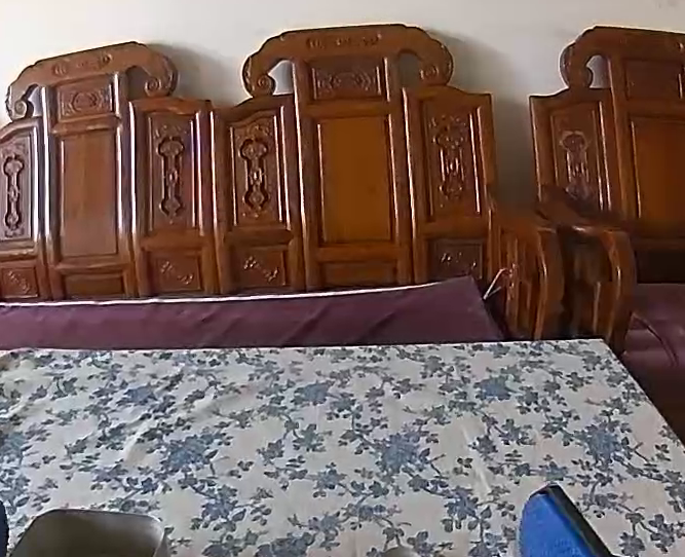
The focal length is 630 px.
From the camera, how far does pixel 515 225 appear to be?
119.9 cm

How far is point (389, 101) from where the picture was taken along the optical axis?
5.010ft

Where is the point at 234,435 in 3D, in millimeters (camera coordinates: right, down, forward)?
(-122, 179, 701)

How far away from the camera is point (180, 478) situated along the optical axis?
0.61 metres

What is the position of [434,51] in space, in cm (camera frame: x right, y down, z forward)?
(23.9, -56.1, 149.5)

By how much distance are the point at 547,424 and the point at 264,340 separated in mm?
684

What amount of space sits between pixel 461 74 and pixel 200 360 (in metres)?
1.05

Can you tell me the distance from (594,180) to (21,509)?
1.43m

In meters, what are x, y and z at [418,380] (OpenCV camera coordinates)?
(0.100, 0.132, 0.815)

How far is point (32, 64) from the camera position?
1568mm

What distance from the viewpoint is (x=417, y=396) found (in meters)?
0.78

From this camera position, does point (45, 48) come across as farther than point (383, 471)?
Yes

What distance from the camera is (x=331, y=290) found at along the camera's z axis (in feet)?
5.06

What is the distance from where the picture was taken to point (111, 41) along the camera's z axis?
157.4 cm

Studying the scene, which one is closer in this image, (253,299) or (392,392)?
(392,392)

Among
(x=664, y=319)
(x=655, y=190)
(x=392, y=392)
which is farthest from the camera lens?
(x=655, y=190)

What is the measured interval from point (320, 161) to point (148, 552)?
1.20 metres

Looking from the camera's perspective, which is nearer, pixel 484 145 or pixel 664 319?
pixel 664 319

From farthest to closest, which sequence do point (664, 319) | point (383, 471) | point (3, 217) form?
1. point (3, 217)
2. point (664, 319)
3. point (383, 471)

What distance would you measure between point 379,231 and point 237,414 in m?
0.87

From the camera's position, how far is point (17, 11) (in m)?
1.55

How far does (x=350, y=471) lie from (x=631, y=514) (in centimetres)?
28.7

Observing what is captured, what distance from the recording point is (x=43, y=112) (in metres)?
1.59
